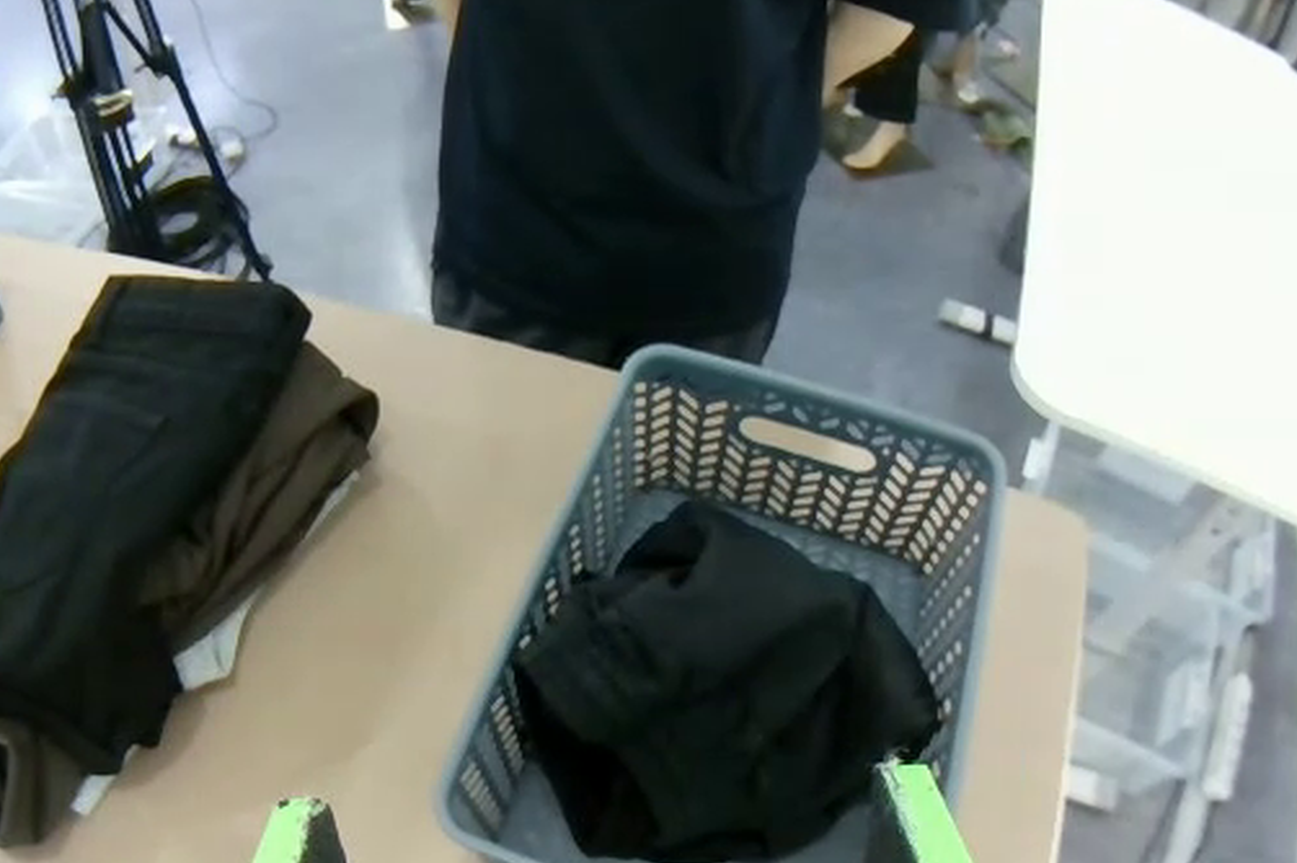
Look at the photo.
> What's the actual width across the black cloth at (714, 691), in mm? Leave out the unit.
198
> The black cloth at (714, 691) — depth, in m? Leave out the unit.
0.423
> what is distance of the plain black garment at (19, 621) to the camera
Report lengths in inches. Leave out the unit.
17.6
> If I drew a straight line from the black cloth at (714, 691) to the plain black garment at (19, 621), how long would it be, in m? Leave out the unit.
0.385
